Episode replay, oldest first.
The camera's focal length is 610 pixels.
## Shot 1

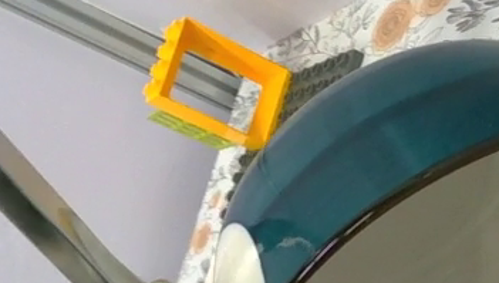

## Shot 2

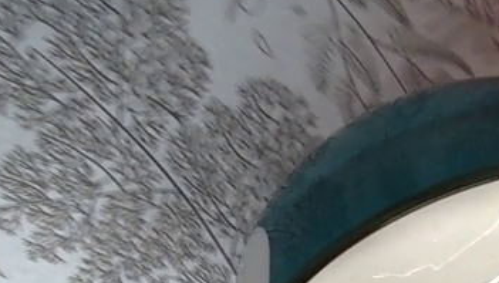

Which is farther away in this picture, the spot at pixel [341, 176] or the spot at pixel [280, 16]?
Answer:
the spot at pixel [280, 16]
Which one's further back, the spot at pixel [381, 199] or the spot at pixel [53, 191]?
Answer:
the spot at pixel [53, 191]
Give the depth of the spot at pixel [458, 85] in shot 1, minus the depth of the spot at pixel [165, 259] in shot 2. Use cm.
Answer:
-5.5 cm
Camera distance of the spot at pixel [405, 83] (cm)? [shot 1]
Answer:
11.8 cm
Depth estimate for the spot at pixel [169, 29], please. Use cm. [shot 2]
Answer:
15.0 cm
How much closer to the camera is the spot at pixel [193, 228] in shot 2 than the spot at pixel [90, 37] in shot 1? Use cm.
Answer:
44.1 cm
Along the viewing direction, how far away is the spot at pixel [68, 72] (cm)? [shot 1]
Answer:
60.5 cm
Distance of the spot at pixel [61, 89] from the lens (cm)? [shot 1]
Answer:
60.0 cm
